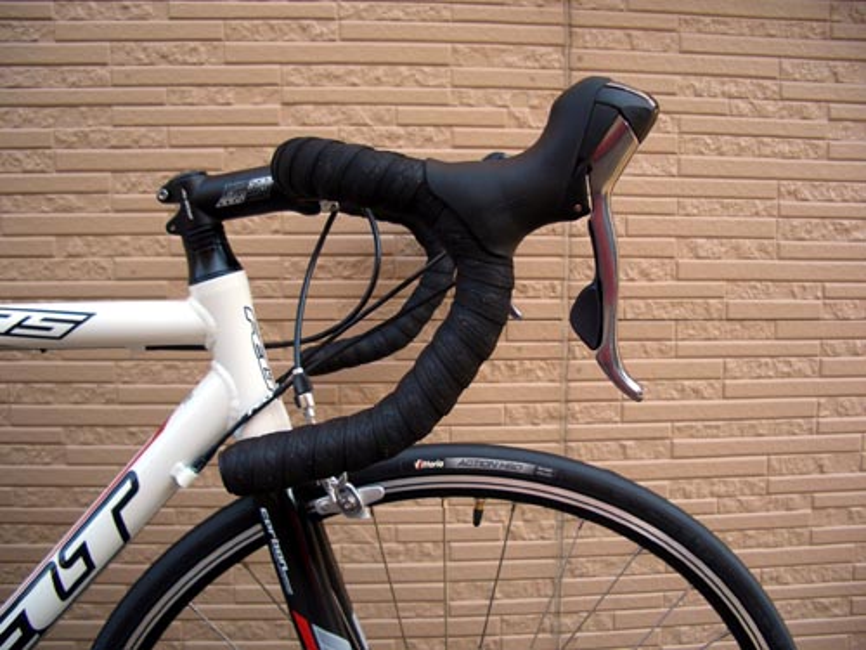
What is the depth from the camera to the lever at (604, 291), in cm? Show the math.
Edges: (620, 117), (625, 396)
Real size parallel to the image plane: about 14.9 cm
Apparent size = sqrt((625 - 620)^2 + (396 - 117)^2) = 279 px
Focal length: about 880 px
Distance from the camera = focal length * real size / apparent size = 880 * 14.9 / 279 = 47.0 cm
